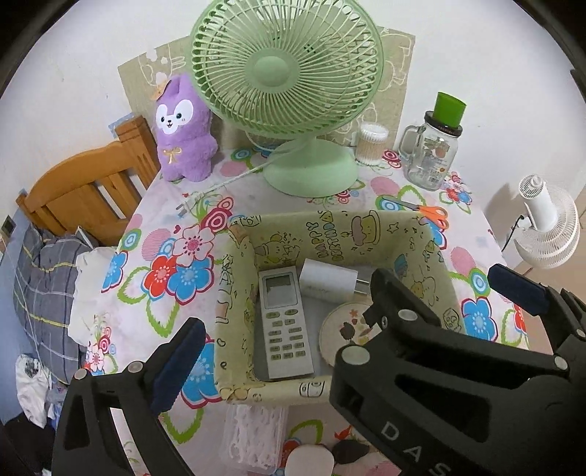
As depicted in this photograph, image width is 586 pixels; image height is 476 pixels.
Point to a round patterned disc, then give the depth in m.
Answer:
(342, 331), 0.218 m

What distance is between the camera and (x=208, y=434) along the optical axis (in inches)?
6.94

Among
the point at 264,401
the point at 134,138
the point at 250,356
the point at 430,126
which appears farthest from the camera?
the point at 134,138

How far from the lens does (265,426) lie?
0.574 ft

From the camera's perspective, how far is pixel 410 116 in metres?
0.372

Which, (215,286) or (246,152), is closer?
(215,286)

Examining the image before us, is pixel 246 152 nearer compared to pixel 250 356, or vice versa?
pixel 250 356

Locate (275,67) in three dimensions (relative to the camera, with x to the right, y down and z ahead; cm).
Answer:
(-1.9, -17.6, 15.5)

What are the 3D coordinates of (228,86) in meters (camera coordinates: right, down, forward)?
(-0.071, -0.180, 0.182)

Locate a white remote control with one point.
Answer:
[284,319]

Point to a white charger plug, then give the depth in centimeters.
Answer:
[328,280], 21.8 centimeters

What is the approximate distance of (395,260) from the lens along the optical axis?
0.847 ft

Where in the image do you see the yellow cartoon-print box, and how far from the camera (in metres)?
(425, 234), 0.197 metres

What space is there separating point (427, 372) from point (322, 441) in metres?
0.206

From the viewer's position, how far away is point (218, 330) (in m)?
0.149

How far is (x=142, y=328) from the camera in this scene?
0.244 metres

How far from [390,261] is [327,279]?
97 mm

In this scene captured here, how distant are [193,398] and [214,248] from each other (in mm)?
205

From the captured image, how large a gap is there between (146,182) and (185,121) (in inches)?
9.86

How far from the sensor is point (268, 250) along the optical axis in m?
0.239

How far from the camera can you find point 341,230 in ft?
0.721
